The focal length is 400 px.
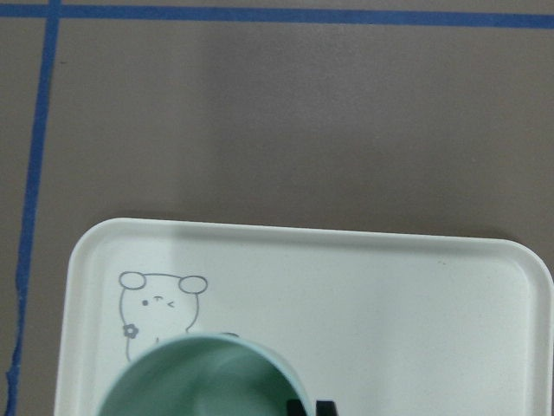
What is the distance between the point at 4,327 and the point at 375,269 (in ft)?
0.853

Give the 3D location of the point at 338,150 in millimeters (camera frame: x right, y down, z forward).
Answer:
(42, -38, 272)

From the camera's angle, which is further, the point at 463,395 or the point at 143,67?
the point at 143,67

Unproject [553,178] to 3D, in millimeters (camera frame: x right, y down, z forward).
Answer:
(183, -18, 264)

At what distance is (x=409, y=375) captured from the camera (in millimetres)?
258

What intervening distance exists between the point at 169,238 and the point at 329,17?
18.8 cm

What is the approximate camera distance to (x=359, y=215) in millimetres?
270

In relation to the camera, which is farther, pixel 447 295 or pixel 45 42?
pixel 45 42

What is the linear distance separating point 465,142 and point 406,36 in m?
0.083

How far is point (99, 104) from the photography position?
28.3cm

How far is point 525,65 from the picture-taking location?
0.268 m

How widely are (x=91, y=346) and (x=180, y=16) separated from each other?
0.777 feet

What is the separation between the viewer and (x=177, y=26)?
0.928 ft

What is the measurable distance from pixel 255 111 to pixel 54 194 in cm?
15.4

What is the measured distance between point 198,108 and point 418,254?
17.9 cm

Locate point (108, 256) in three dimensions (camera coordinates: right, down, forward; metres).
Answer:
(-0.115, 0.034, 0.272)

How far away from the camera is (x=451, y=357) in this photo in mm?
258

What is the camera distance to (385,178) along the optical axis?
0.270 m

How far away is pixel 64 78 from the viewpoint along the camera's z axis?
28.5cm

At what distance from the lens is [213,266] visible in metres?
0.269

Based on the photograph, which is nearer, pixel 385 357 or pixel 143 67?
pixel 385 357
